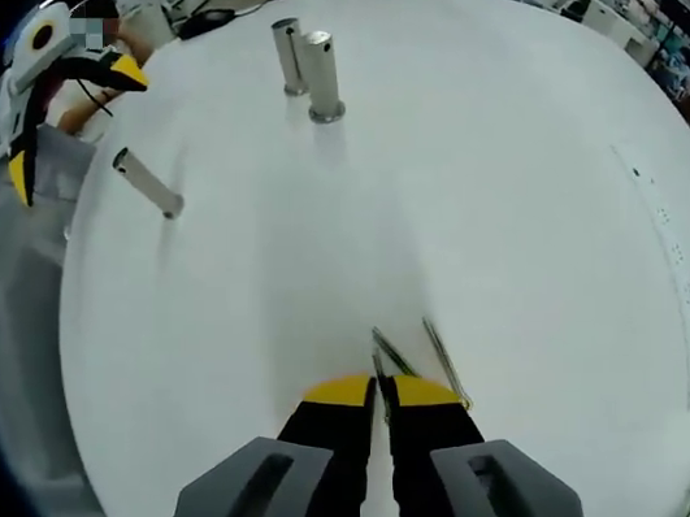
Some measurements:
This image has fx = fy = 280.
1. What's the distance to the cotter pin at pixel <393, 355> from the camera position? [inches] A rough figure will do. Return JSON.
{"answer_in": 5}
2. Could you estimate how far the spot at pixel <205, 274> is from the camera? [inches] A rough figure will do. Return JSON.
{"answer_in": 6}
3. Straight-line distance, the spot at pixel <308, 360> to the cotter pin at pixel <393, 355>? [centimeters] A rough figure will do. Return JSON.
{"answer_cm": 4}
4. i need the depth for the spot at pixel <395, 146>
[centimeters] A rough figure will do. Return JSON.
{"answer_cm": 16}
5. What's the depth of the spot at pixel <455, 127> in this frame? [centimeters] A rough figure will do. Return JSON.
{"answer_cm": 17}
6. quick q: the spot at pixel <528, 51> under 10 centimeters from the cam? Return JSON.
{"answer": false}
